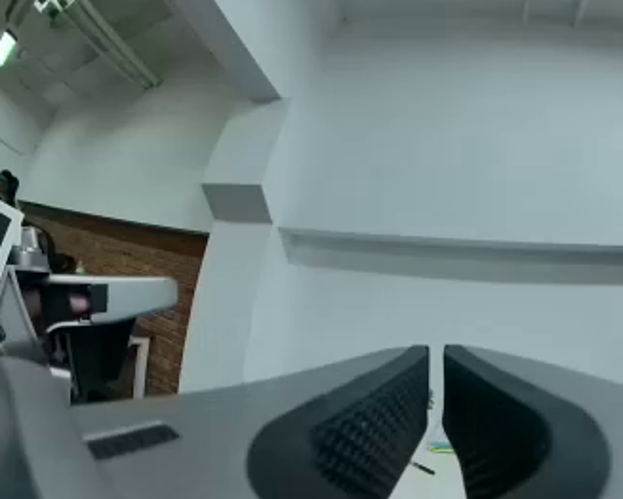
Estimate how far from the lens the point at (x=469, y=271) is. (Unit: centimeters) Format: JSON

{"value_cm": 118.1}

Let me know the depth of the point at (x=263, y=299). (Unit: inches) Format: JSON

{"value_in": 57.6}

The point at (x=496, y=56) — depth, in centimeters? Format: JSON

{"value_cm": 121.9}

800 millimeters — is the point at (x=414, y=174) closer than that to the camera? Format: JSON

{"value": false}

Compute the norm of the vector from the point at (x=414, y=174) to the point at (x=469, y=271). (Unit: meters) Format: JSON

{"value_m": 0.531}

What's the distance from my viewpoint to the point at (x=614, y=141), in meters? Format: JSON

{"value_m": 0.803}

